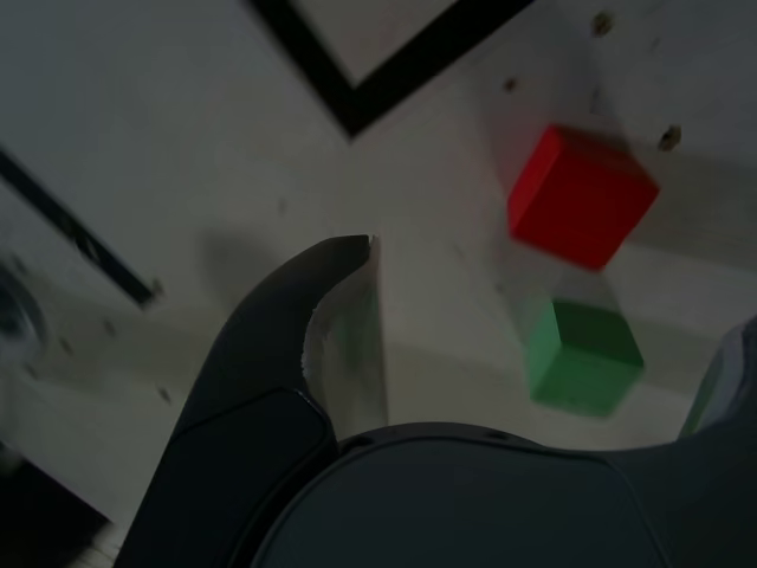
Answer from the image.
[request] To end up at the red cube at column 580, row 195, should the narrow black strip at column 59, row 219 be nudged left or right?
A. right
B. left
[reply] A
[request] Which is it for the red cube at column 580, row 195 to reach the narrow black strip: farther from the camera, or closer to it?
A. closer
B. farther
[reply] B
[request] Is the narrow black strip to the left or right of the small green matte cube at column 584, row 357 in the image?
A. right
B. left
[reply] B
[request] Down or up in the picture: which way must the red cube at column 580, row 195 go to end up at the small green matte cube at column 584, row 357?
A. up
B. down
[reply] B
